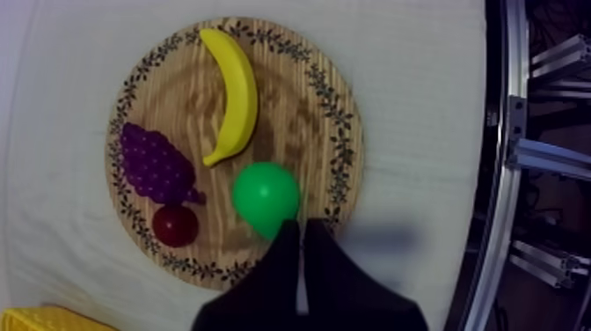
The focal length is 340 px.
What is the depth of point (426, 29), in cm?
36.1
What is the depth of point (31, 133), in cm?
44.2
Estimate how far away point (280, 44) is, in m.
0.386
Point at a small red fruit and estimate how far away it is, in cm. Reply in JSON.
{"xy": [176, 224], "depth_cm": 36.3}
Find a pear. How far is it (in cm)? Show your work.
Position in the image: (264, 197)
Edges: (242, 218), (290, 173)
Size in pixels = sqrt((290 - 242)^2 + (218 - 173)^2) = 66 px
True size: about 6.7 cm
Depth = focal length * true size / size in pixels = 340 * 6.7 / 66 = 34.5 cm
